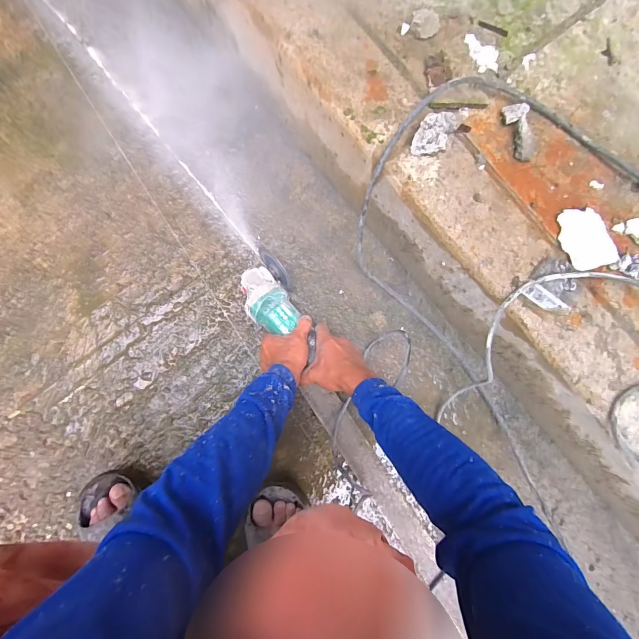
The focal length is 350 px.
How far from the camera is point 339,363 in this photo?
20.25 inches

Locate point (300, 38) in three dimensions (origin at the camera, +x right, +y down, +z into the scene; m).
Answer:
(-0.028, -0.412, 0.509)

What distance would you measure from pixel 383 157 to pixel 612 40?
422 millimetres

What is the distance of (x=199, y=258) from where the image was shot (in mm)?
647

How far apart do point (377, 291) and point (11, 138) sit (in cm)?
73.3

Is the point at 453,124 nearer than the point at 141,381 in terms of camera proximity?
Yes

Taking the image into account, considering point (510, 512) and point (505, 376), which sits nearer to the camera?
point (510, 512)

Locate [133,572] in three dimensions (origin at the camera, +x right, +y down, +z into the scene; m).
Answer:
(-0.124, 0.168, 0.230)

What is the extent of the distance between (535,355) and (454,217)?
0.239 metres

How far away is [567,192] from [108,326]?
78.4 centimetres

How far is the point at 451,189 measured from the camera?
509 mm

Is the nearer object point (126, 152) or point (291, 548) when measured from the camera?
point (291, 548)

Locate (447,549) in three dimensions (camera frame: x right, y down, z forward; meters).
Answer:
(0.122, 0.219, 0.329)

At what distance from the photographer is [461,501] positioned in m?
0.342

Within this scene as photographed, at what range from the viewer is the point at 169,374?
0.620m

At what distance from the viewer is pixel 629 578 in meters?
0.633

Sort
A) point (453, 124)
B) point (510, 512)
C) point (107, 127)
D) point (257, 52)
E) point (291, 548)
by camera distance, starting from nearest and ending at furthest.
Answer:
point (291, 548) < point (510, 512) < point (453, 124) < point (257, 52) < point (107, 127)

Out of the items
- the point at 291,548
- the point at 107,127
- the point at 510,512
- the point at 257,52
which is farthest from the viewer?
the point at 107,127

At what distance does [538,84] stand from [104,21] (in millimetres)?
790

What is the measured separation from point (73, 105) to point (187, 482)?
0.720m

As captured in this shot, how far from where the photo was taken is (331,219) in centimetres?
68.4

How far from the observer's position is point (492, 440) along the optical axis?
0.662 meters

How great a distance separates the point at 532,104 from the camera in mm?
509
